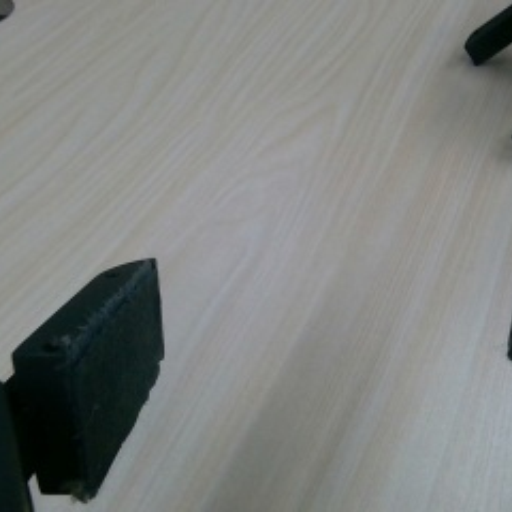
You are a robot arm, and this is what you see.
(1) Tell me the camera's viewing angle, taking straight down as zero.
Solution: 32 degrees.
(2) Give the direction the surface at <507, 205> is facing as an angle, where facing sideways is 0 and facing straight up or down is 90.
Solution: 90 degrees.
